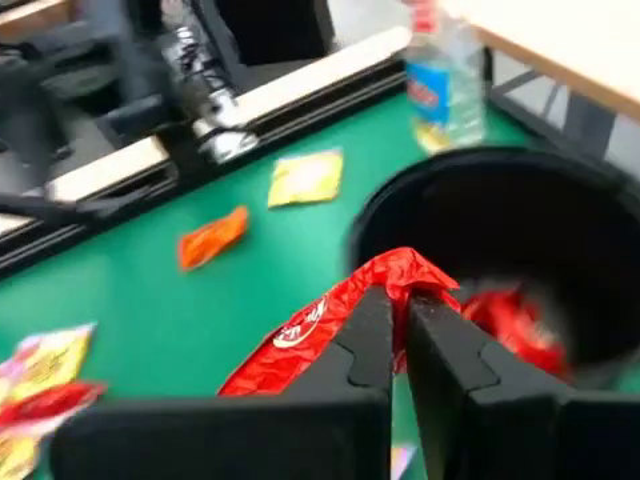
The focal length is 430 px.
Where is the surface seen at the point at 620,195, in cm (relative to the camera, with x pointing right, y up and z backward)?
(17.5, 2.6, -24.0)

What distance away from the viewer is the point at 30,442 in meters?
0.389

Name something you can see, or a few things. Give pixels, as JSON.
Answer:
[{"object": "red candy packet", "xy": [314, 323]}]

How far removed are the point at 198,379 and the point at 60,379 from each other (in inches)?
5.48

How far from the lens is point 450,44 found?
38.3cm

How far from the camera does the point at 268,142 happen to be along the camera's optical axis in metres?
0.570

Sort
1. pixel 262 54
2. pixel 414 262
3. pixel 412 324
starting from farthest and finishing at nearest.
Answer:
pixel 262 54 → pixel 414 262 → pixel 412 324

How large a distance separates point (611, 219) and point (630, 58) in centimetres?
34.6

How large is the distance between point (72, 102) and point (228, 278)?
233mm

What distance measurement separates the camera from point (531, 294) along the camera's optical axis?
333 mm

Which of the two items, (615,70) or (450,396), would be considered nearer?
(450,396)

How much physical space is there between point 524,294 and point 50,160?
33.0 cm

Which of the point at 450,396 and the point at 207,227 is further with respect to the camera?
the point at 207,227

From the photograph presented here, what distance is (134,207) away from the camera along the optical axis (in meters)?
0.565

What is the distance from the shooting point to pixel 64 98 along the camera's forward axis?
0.831 ft

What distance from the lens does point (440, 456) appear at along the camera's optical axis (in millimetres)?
72

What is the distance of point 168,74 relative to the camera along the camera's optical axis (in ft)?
1.576

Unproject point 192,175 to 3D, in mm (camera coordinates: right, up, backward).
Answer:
(-160, 82, -563)
